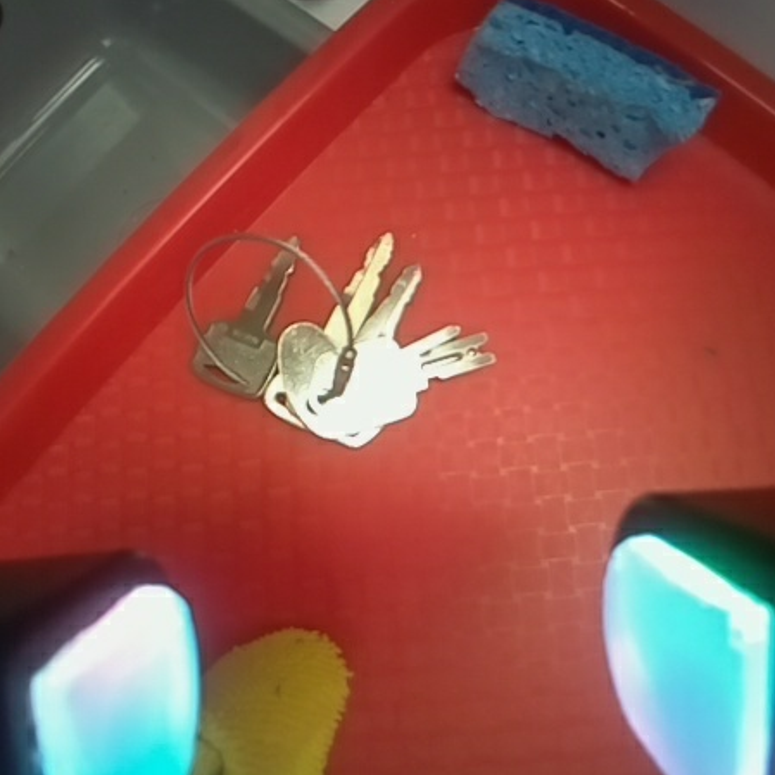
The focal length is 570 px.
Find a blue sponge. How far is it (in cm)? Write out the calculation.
Position in the image: (584, 83)
Edges: (474, 36), (686, 139)
Size in the image = sqrt((686 - 474)^2 + (139 - 36)^2) = 236 px
Actual size ≈ 6.4 cm
Depth = focal length * actual size / size in the image = 570 * 6.4 / 236 = 15.5 cm
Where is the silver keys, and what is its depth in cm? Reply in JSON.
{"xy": [328, 352], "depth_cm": 15.3}
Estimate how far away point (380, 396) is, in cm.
15.1
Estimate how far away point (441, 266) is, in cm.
16.2
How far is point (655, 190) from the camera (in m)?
0.166
